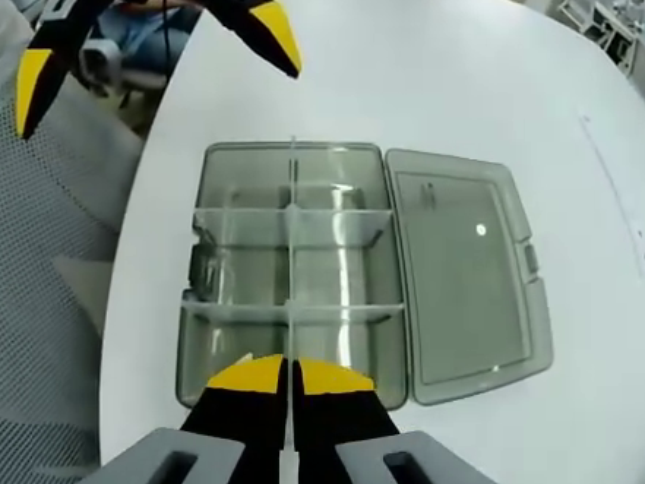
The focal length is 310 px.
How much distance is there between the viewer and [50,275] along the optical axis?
162 millimetres

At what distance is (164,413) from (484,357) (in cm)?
20.5

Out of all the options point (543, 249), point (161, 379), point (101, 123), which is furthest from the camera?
point (543, 249)

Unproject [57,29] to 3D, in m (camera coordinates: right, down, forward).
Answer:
(-0.136, -0.110, 0.087)

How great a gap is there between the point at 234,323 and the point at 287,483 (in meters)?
0.11

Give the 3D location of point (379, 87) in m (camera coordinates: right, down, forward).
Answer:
(0.062, -0.158, 0.287)

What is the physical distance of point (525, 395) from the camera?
0.583 feet

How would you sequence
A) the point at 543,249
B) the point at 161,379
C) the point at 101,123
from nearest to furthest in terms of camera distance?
the point at 161,379, the point at 101,123, the point at 543,249

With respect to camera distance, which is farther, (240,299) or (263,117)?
(263,117)

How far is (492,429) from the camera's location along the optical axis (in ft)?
0.55

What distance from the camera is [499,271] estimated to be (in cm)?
19.3

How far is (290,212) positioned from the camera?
166 millimetres

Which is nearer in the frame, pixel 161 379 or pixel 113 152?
pixel 161 379

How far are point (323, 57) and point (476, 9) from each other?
16.76 inches

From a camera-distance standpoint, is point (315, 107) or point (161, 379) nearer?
point (161, 379)

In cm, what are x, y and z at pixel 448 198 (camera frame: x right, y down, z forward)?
(9.0, -3.0, 20.7)

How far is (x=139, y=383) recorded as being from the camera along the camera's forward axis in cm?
16.3

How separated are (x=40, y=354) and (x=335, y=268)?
224 millimetres

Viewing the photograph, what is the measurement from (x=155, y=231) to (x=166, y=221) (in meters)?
0.01

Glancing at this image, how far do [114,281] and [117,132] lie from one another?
0.13 m

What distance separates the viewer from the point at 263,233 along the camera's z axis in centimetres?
19.3

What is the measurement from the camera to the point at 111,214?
8.73 inches

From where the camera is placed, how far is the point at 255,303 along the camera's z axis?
0.19 metres
